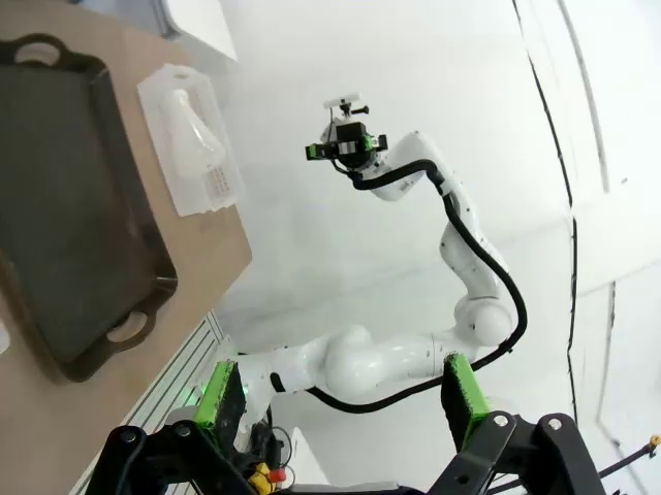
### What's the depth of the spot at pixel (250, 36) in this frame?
129.8 cm.

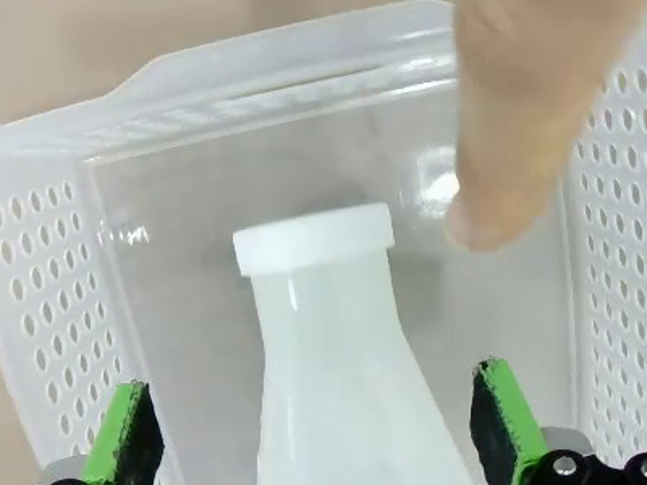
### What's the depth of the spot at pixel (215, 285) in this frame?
22.4 cm.

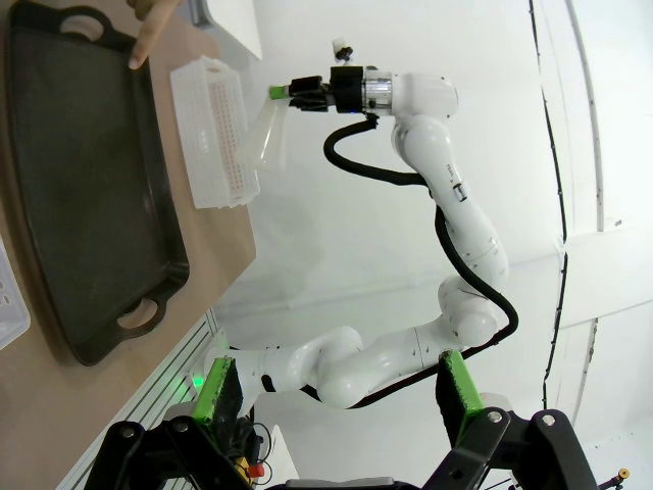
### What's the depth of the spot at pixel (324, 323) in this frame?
174.1 cm.

